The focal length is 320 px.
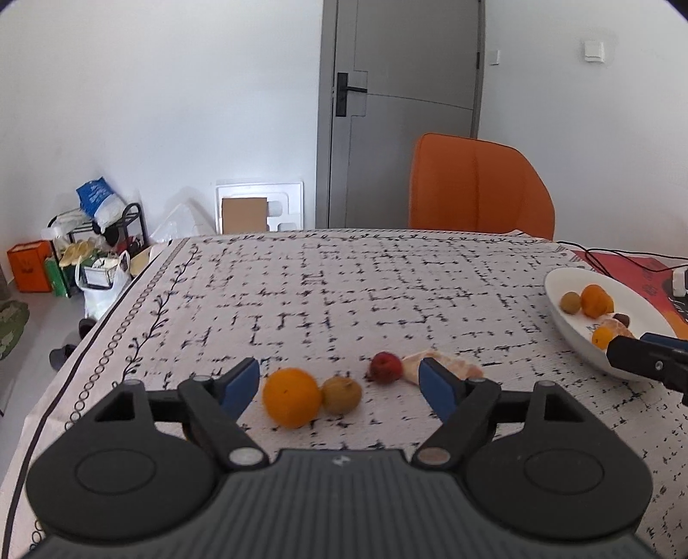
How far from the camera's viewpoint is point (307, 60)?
4.239 ft

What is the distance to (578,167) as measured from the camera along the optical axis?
888 millimetres

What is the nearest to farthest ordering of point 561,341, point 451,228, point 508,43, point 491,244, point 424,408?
point 424,408, point 561,341, point 491,244, point 451,228, point 508,43

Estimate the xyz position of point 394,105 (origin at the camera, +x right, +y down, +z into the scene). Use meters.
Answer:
(0.267, -0.946, 1.456)

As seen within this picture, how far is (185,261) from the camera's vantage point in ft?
1.281

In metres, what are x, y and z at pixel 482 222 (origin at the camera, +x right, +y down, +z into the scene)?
(0.377, -0.177, 0.799)

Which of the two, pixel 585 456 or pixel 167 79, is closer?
pixel 585 456

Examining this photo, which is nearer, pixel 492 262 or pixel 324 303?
pixel 324 303

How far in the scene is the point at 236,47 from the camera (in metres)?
1.201

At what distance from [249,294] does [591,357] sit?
0.349 m

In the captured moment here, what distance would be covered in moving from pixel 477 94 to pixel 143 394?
193.4 cm

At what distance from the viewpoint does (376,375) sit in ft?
0.760

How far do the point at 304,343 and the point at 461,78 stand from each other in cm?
178.1

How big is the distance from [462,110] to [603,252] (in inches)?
51.78

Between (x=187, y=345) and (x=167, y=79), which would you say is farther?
(x=167, y=79)

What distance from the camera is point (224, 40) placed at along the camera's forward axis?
1.167m

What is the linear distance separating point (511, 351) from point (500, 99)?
158.2 centimetres

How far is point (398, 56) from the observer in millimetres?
1318

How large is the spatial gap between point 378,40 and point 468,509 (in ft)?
5.848

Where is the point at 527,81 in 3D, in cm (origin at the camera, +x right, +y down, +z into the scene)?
(84.0, -93.9, 105.2)

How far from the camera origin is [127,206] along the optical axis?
55.59 inches

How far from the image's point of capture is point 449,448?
0.204 ft

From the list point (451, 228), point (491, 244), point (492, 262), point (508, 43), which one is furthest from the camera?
point (508, 43)
